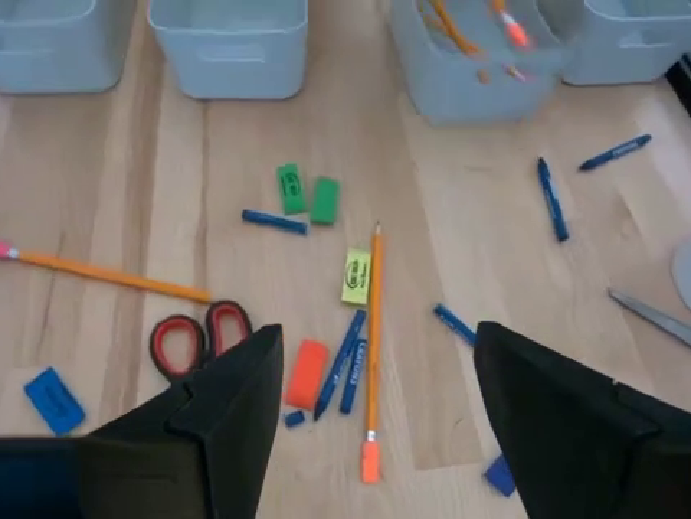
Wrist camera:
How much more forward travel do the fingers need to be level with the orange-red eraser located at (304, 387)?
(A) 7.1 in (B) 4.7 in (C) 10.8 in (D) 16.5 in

A

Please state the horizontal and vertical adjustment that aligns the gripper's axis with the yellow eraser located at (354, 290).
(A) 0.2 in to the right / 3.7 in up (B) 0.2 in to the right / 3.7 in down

B

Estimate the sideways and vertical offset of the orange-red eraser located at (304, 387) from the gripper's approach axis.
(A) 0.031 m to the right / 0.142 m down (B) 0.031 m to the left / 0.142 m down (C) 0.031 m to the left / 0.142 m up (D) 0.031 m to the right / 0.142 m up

B

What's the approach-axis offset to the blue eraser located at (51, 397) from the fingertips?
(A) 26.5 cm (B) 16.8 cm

B

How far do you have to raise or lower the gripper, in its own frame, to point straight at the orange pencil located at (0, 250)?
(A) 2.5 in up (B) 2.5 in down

B

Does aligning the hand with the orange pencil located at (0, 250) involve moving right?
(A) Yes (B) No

B

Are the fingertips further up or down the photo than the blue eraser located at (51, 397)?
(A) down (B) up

B

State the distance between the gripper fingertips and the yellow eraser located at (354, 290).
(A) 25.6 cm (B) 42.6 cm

A

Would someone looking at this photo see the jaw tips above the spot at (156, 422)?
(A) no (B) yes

B

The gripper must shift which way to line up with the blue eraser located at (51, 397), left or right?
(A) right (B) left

B

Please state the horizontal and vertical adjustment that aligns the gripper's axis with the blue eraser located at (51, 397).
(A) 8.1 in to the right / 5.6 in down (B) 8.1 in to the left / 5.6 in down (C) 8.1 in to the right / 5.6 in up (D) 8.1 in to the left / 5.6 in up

B

